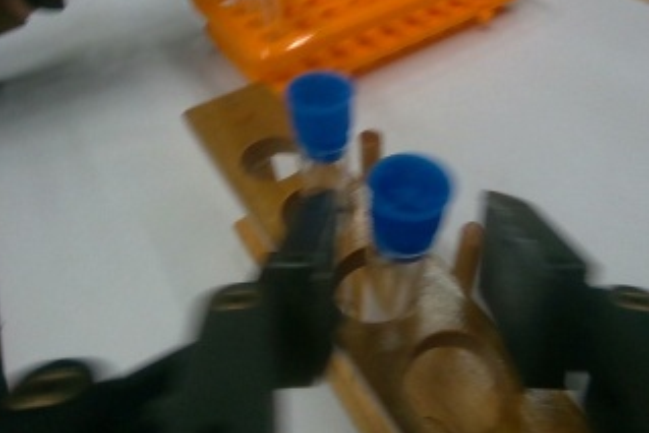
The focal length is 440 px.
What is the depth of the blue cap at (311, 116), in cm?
10.0
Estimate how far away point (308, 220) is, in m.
0.085
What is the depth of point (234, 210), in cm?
24.8
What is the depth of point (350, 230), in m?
0.109
